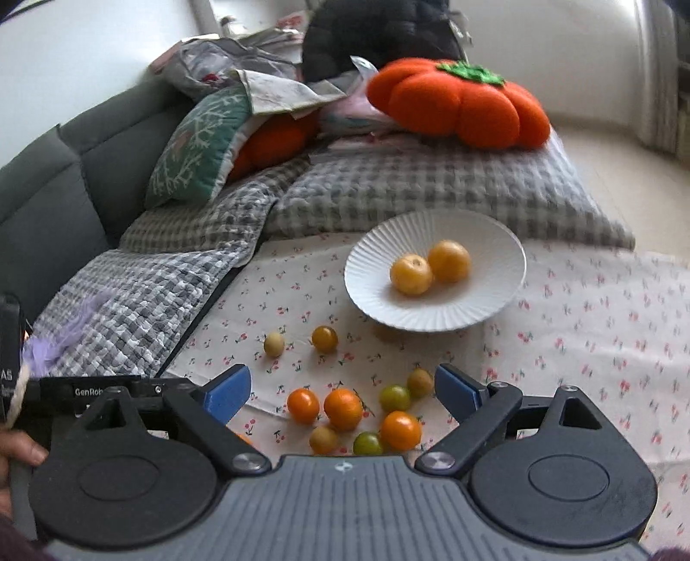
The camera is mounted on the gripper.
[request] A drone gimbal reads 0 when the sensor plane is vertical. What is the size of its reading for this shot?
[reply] 40°
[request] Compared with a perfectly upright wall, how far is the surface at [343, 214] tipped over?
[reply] 22°
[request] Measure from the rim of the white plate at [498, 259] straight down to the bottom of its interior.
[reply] 3.5 cm
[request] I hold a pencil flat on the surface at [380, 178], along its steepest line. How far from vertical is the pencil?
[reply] 82°
